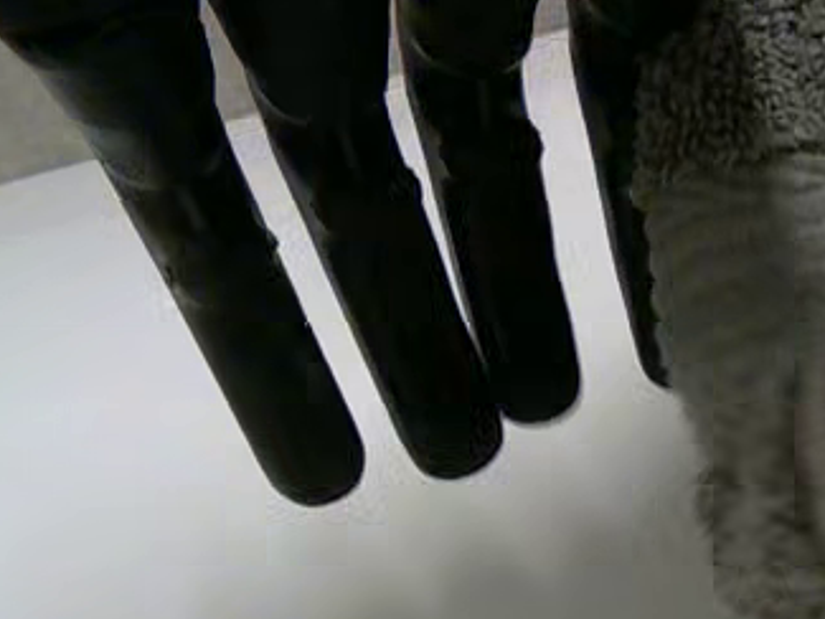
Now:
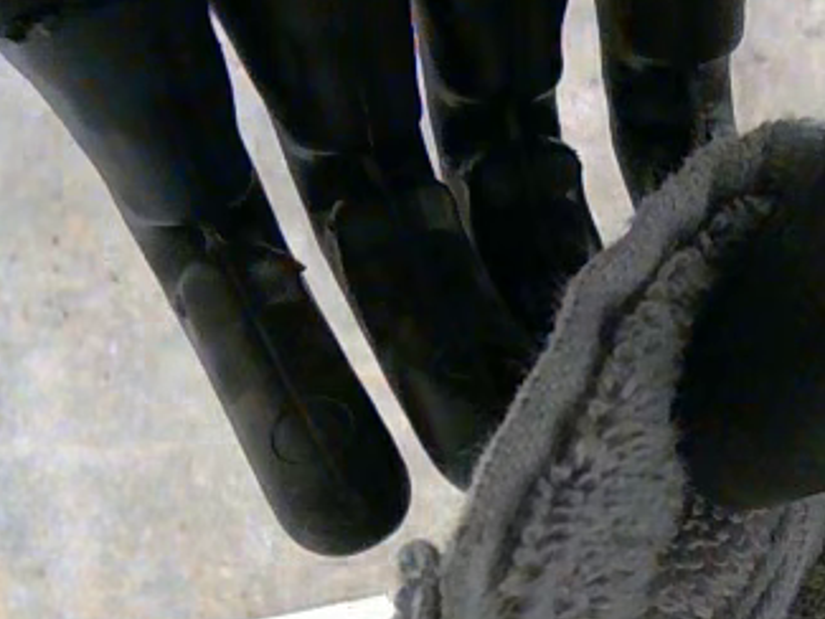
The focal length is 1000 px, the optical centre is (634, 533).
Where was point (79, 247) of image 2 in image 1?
out of view
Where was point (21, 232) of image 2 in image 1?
out of view
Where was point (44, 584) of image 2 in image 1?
out of view
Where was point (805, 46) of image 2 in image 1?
out of view
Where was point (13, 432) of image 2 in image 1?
out of view
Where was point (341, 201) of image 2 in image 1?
moved
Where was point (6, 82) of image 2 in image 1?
out of view
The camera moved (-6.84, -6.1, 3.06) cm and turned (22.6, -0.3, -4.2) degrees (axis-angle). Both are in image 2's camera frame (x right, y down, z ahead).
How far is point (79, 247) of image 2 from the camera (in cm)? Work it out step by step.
Match in image 1: out of view, so can't triangulate
Depth by eye ~ 56.4 cm
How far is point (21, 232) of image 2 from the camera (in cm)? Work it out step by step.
Match in image 1: out of view, so can't triangulate
Depth by eye ~ 55.4 cm
